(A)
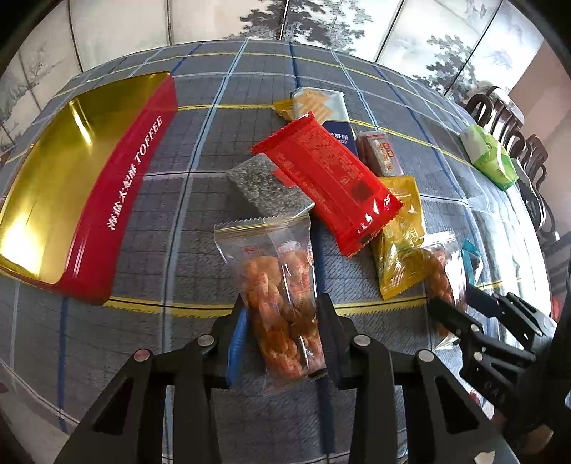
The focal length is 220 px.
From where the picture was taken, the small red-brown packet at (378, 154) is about 17.6 cm away.
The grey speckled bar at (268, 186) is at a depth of 14.2 cm.
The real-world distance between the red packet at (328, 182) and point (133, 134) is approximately 15.7 cm.
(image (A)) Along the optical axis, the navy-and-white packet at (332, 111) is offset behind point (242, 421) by 7.9 cm.
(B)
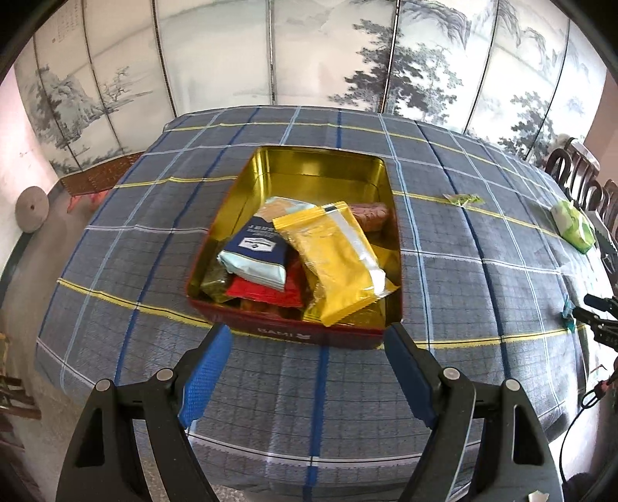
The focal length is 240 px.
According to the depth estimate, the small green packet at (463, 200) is 31.0 cm from the camera.
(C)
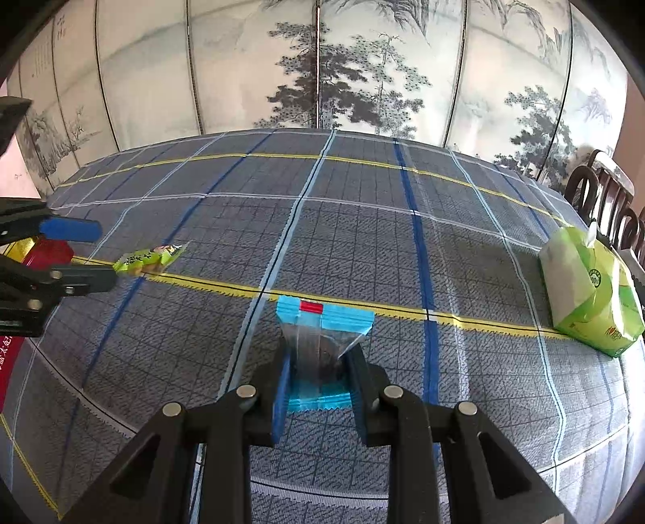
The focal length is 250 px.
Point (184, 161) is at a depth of 30.7 cm.
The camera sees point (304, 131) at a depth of 37.0 cm.
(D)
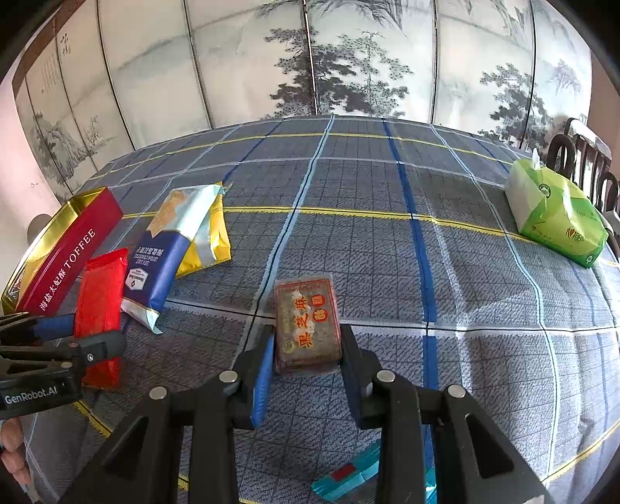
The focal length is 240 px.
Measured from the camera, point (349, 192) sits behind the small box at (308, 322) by 10.9 cm.
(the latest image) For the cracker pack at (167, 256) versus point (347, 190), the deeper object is point (347, 190).
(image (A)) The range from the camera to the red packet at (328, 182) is 14.9 cm.
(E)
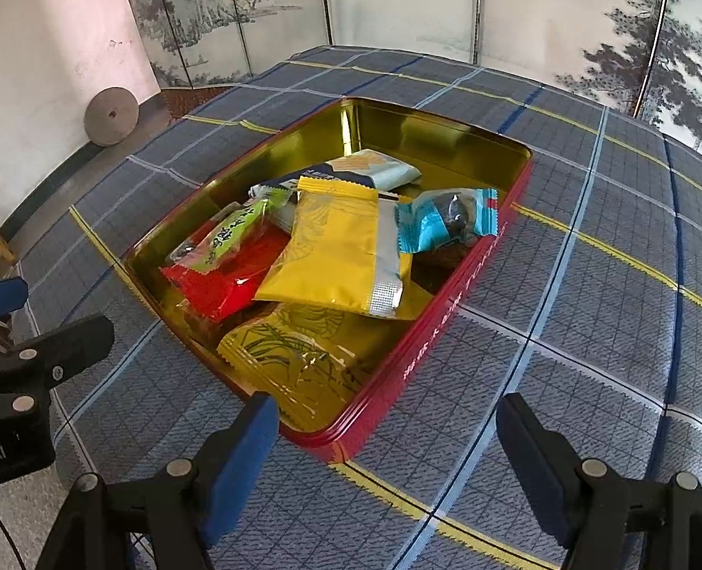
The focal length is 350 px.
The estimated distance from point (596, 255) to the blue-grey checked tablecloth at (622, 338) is 7.1 cm.
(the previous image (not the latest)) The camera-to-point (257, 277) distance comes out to 16.3 cm.
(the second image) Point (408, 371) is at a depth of 7.8 cm.
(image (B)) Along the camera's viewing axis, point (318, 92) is 84.8 cm out.
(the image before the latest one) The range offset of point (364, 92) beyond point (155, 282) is 57.0 cm.
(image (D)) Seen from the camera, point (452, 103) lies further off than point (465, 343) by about 55.6 cm.
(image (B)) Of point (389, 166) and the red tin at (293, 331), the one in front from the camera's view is the red tin at (293, 331).
